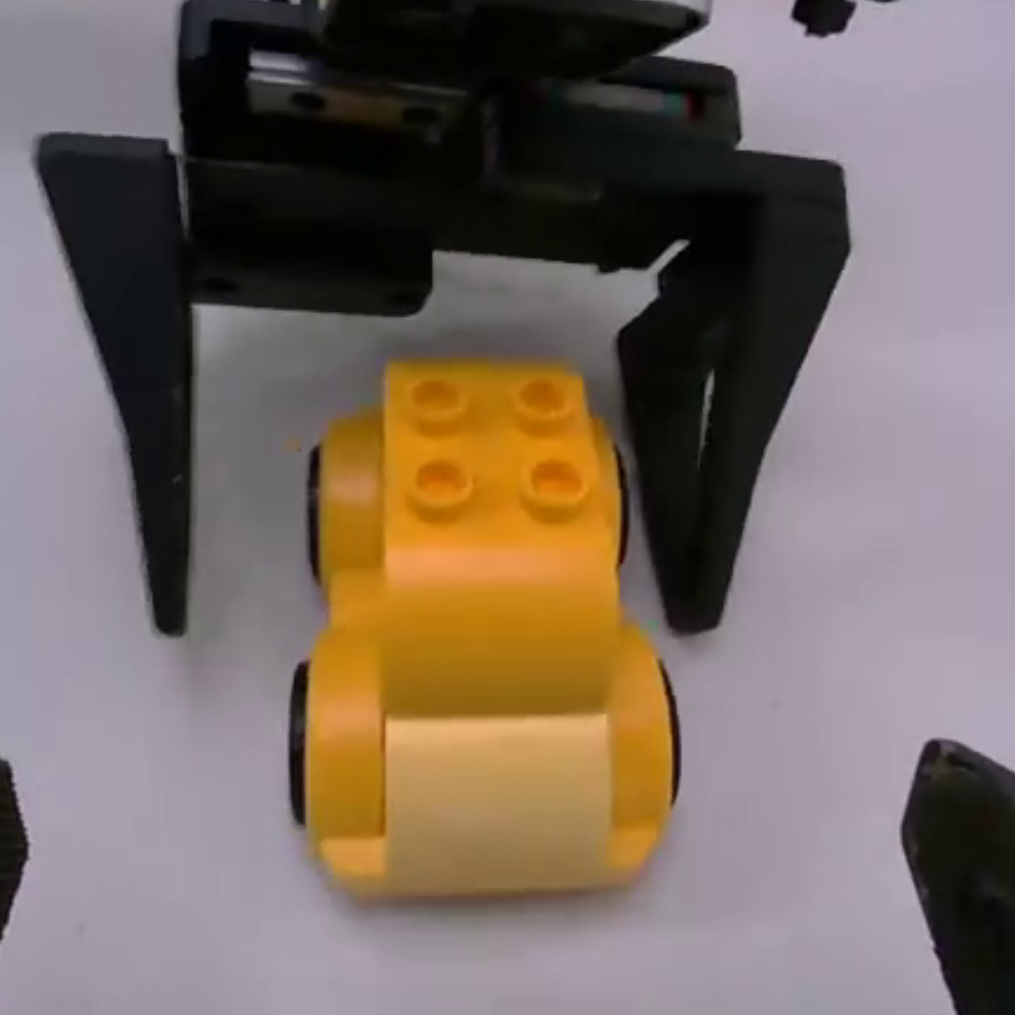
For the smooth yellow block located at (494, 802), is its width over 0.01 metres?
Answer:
Yes.
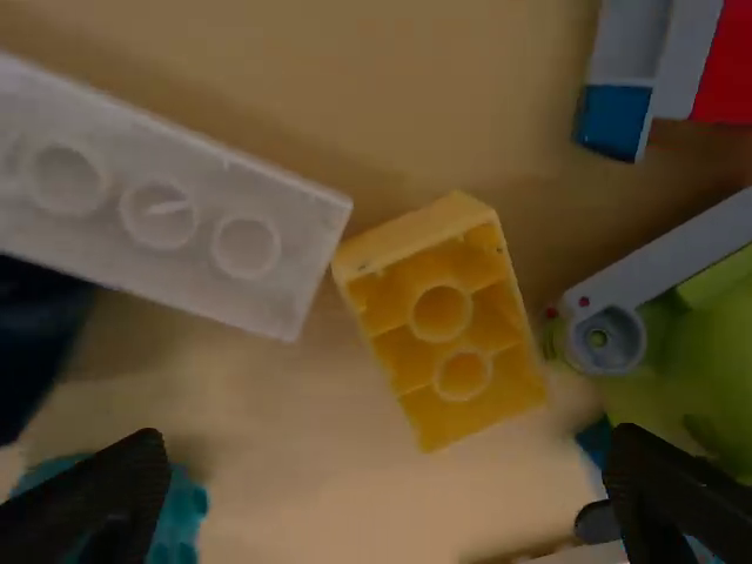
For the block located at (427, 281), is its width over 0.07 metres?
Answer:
No.
